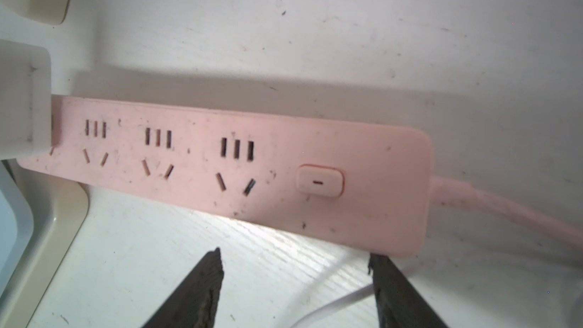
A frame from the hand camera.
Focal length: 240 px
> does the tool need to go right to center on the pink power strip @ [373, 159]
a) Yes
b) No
a
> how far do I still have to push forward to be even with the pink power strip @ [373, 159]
1.0 centimetres
